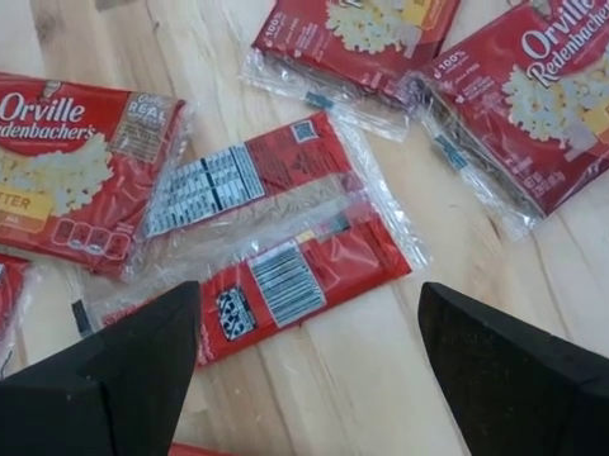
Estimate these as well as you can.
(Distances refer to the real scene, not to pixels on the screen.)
The distance of pixel (170, 348) from pixel (534, 58) is about 25.5 cm.
The distance between the lens and pixel (154, 60) is 25.7 cm.
Seen from the camera, pixel (409, 43) lies at a depth of 25.5 cm.
